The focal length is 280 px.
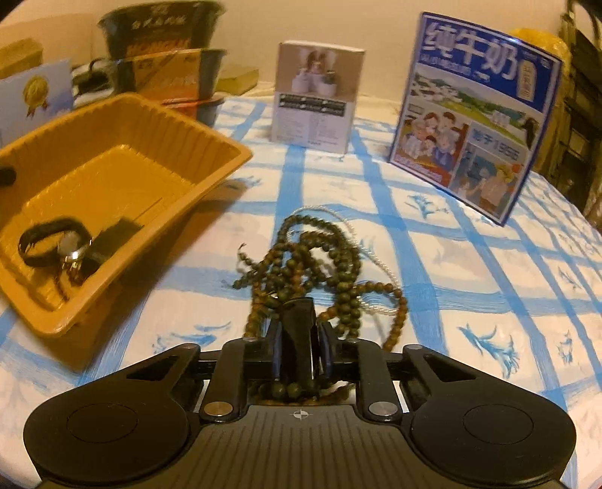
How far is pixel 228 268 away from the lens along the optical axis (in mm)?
222

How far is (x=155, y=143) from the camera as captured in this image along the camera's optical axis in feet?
0.970

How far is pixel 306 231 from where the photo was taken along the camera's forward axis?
271mm

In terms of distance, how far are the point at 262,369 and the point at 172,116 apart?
1.029 ft

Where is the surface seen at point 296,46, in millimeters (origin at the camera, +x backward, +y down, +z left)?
(-345, -332, 6)

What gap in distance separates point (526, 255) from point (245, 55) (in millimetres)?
1244

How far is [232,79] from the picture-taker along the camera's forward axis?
75.4 cm

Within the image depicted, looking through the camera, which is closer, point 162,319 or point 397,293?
point 162,319

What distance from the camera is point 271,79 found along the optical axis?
1.053m

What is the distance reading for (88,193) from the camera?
0.241m

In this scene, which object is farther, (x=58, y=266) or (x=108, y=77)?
(x=108, y=77)

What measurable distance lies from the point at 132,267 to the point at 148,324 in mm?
66

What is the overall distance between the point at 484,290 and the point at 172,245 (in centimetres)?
29.8

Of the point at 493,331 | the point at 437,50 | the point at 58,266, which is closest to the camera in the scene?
the point at 58,266

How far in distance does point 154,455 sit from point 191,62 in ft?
1.491

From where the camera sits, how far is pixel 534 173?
2.264ft

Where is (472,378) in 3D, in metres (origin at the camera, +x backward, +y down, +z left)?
(-0.063, 0.034, -0.049)

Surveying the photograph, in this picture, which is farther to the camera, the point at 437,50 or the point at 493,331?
the point at 437,50

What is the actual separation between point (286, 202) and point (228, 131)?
306mm

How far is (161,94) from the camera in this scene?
1.103ft

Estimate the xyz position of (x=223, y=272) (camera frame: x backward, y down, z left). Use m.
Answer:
(-0.218, 0.010, 0.061)

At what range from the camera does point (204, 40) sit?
12.46 inches

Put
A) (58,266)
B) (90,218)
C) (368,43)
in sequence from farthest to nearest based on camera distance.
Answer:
1. (368,43)
2. (90,218)
3. (58,266)
